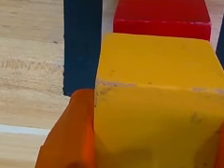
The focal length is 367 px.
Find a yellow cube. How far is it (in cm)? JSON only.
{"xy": [161, 103], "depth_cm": 11.4}
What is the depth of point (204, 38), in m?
0.148
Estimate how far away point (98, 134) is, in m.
0.120
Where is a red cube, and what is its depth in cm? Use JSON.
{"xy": [162, 14], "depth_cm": 15.2}
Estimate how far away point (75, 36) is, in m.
0.197
